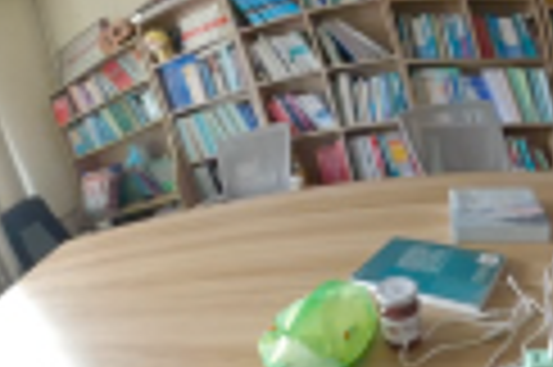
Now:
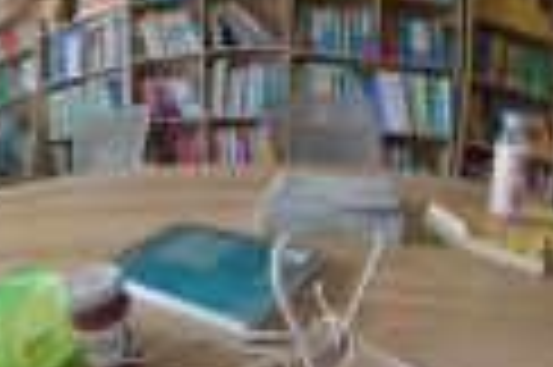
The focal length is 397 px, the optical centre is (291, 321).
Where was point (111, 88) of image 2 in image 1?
[242, 110]
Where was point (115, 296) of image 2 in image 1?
[414, 297]
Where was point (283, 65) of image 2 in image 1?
[400, 74]
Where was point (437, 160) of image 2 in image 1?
[549, 144]
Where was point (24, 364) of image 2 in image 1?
[345, 346]
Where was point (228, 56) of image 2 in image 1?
[349, 71]
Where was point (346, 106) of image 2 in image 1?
[465, 109]
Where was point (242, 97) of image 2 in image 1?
[370, 107]
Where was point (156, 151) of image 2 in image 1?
[300, 164]
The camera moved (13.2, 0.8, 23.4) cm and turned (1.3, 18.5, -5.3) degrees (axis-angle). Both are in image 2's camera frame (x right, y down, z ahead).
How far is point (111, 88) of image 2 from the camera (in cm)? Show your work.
Same point in image 1: (242, 110)
Lens distortion: too large to triangulate
Estimated depth ≈ 159.4 cm
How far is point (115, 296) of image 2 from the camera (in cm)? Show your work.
Same point in image 1: (414, 297)
Lens distortion: too large to triangulate
Estimated depth ≈ 28.6 cm
